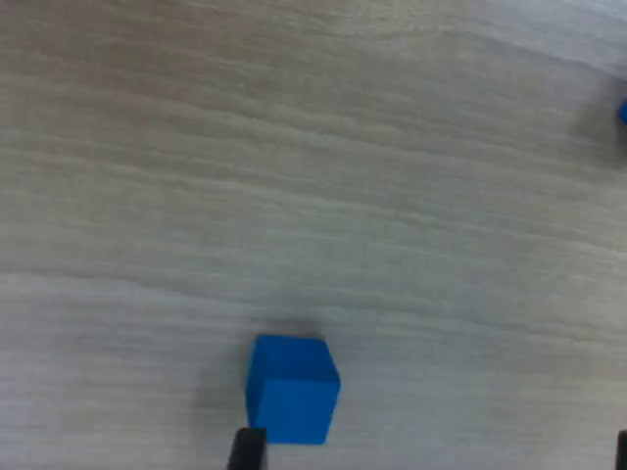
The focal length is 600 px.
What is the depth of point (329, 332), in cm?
21.5
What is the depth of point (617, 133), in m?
0.206
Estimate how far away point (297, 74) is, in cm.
17.8
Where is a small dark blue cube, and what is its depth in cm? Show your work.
Pixel: (292, 386)
Opposite edges: (288, 443), (297, 338)
Apparent span = √((297 − 288)² + (443 − 338)²) = 105 px
Actual span ≈ 3.5 cm
Distance = focal length × actual span / apparent span = 600 × 3.5 / 105 = 20.0 cm
